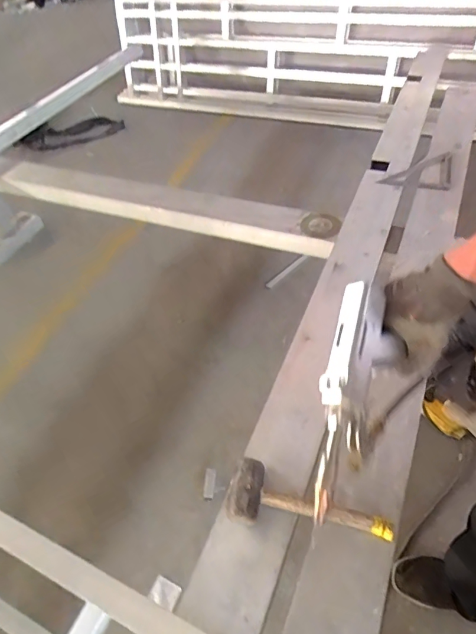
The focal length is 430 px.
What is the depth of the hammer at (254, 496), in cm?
66.9
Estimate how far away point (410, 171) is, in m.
1.276
